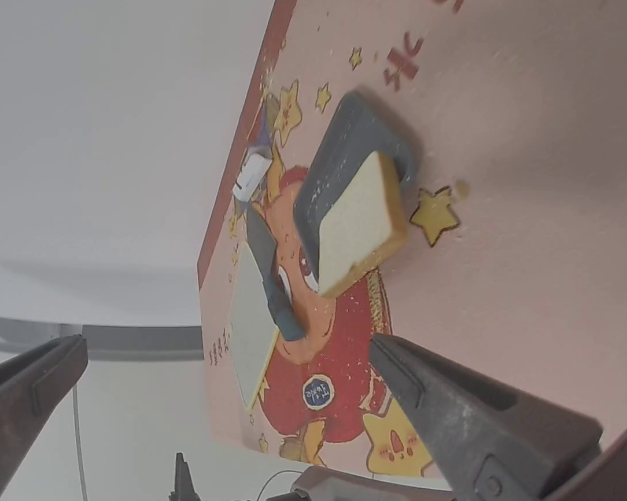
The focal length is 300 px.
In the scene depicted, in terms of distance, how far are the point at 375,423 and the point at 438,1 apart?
31.0 centimetres

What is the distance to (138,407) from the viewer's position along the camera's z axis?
77.5cm

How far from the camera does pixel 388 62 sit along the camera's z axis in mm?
209

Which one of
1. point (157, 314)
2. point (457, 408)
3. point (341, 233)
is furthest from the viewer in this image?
point (157, 314)

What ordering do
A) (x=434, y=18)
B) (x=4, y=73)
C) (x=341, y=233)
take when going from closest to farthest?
(x=434, y=18) → (x=341, y=233) → (x=4, y=73)

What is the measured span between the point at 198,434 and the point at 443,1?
1.069 m

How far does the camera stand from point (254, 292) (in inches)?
18.89

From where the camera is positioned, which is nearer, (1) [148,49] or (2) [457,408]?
(2) [457,408]

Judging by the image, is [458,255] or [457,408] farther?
[458,255]

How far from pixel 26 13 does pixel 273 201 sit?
0.511 meters

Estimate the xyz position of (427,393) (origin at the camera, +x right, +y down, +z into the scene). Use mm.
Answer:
(33, 40, 82)

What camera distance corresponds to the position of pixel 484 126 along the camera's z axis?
15.5cm

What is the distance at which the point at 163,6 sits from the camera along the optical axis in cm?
32.6

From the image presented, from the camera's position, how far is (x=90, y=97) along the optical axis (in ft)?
1.332

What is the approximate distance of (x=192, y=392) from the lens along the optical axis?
0.849m

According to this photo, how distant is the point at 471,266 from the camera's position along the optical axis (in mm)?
173

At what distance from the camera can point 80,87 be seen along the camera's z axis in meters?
0.381

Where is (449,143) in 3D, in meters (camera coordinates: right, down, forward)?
(0.087, -0.062, 0.178)

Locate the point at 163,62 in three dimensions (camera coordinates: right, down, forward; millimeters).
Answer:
(-247, -325, 407)

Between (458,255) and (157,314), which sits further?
(157,314)

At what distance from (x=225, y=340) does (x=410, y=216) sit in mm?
570

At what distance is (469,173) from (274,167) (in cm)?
29.6

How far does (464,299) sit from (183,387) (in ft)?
2.970
